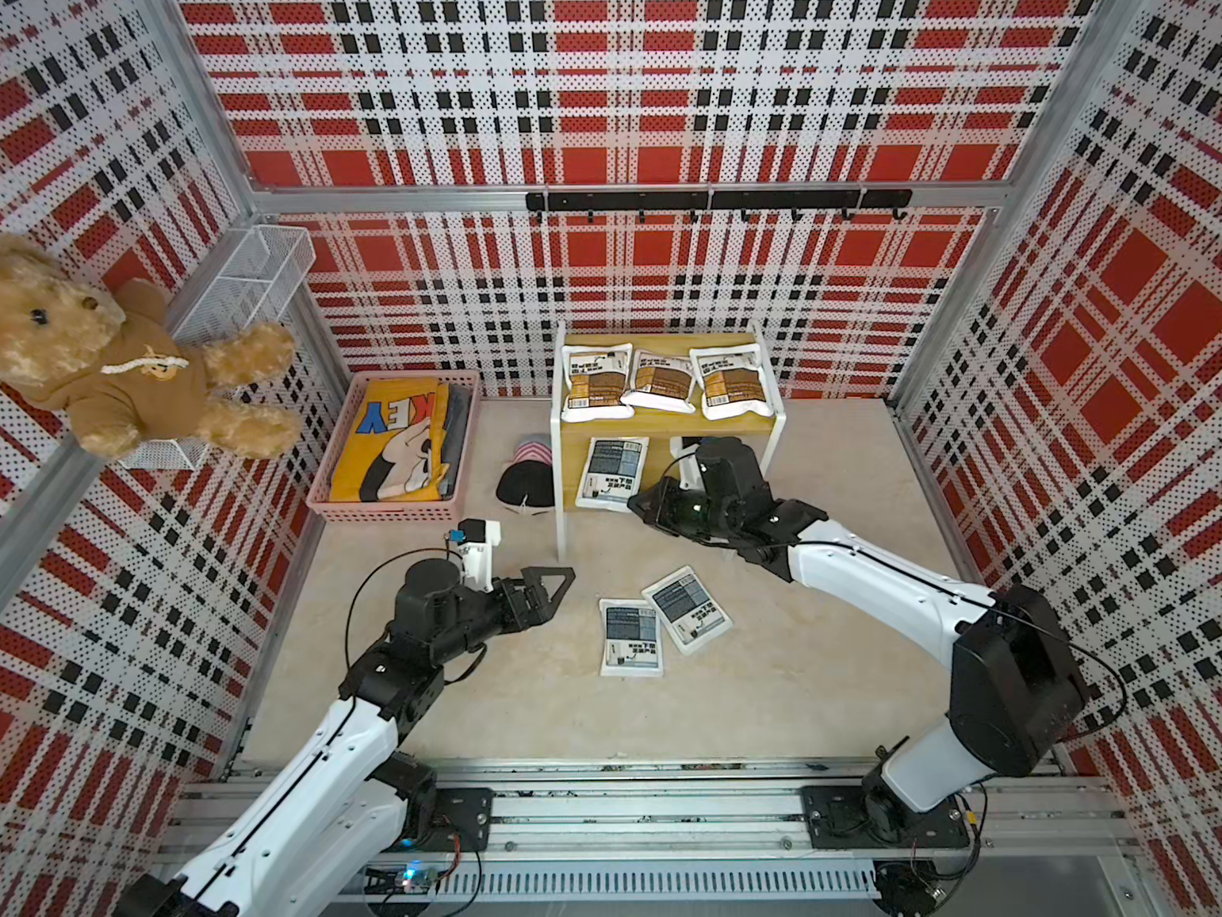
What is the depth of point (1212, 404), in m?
0.639
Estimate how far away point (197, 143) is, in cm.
82.2
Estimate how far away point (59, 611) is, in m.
0.604
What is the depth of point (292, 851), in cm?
45.4
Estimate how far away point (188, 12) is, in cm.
74.4
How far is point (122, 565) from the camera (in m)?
0.685
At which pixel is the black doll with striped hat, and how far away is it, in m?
(526, 485), 0.989 m
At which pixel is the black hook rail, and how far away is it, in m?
(591, 204), 0.905 m
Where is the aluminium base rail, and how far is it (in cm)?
(783, 842), 73.8 cm
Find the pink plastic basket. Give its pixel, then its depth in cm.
(318, 498), 101.5 cm
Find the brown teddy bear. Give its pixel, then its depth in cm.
(113, 352), 54.7 cm
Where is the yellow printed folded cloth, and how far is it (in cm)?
(396, 446), 106.1 cm
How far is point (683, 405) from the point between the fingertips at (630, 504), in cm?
17.8
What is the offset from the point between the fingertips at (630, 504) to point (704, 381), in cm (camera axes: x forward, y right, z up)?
-6.9, 9.6, 16.9
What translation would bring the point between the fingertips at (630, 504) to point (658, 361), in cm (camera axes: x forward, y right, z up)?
-5.1, 3.7, 20.0
